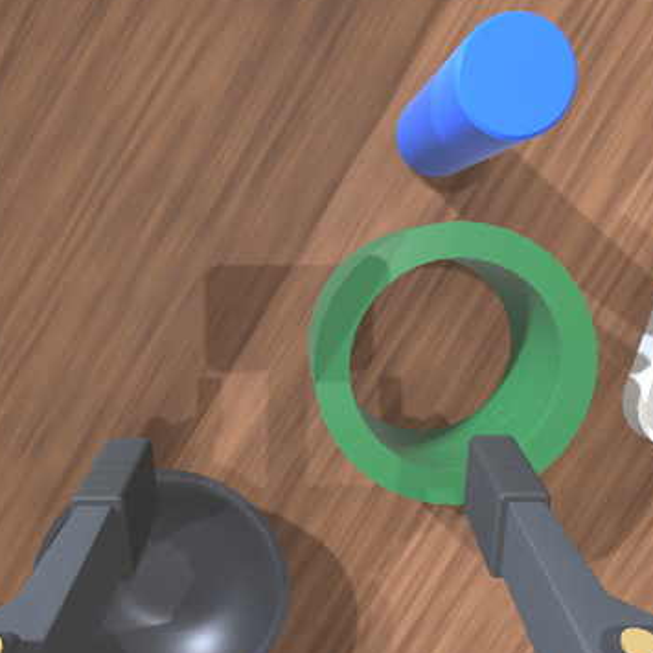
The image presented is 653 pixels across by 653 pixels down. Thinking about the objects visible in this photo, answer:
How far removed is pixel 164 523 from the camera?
0.251m

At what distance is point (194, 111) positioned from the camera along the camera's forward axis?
0.234 metres

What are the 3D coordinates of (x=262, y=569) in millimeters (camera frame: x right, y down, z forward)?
(-27, 101, 248)

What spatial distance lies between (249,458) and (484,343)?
0.373 feet

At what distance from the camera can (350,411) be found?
20.6 cm

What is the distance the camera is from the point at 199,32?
23.0cm

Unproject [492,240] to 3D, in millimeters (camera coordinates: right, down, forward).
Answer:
(57, -30, 202)

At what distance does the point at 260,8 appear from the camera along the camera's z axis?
231 mm

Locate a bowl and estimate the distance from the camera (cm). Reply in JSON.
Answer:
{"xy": [190, 600], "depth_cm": 25.7}

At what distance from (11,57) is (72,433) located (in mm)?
154

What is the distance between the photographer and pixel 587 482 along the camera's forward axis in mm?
268

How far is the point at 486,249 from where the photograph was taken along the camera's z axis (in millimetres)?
202

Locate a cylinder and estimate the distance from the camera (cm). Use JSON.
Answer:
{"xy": [490, 94], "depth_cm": 15.9}

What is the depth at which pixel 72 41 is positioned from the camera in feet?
0.745
